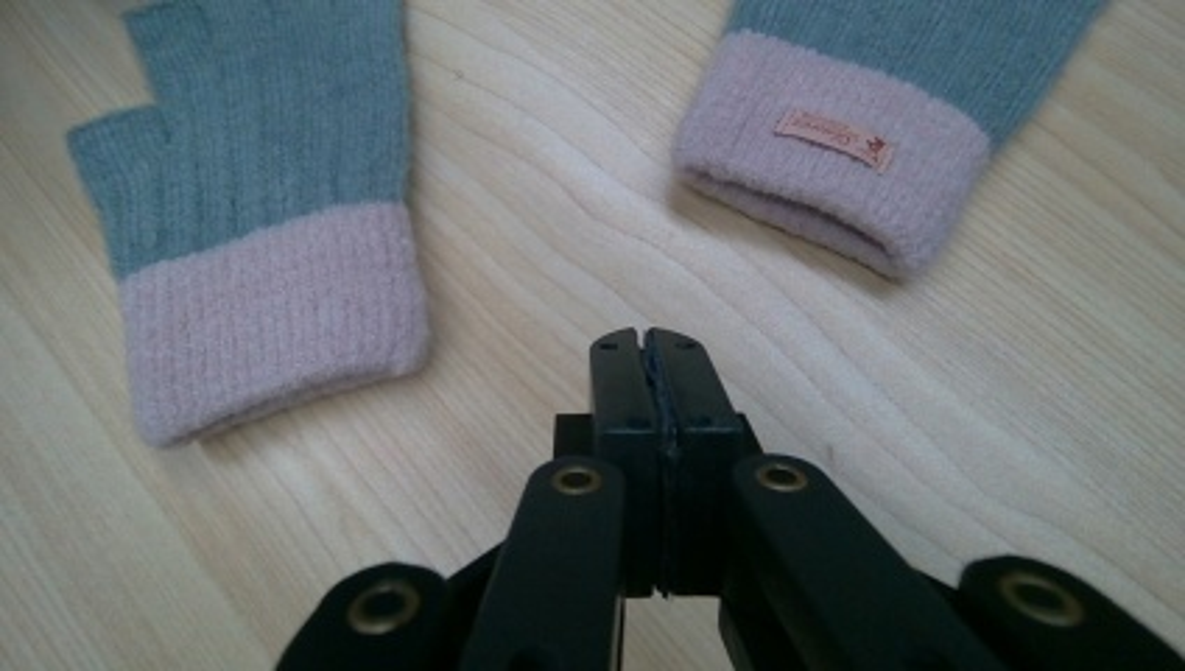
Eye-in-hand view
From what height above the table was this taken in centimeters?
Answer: 16.8 centimetres
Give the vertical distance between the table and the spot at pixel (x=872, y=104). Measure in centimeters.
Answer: 1.7 centimetres
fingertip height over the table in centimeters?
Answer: 5.8 centimetres
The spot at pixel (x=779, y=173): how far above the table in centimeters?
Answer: 1.9 centimetres
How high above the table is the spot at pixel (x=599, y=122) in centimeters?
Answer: 0.0 centimetres
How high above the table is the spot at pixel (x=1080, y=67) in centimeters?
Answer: 0.0 centimetres
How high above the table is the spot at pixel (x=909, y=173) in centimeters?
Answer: 1.8 centimetres
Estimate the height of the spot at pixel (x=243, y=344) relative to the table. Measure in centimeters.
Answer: 1.5 centimetres
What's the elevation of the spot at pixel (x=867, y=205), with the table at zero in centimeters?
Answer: 1.9 centimetres
